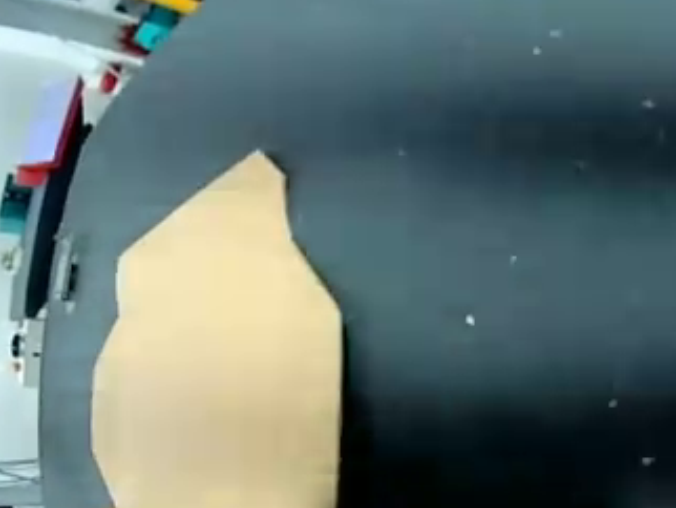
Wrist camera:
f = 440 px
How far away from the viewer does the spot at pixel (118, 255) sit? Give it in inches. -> 13.1
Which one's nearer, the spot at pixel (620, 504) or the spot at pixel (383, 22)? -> spot at pixel (620, 504)
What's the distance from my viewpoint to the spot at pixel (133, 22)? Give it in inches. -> 110.8
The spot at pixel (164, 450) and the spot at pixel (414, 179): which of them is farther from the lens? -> spot at pixel (164, 450)
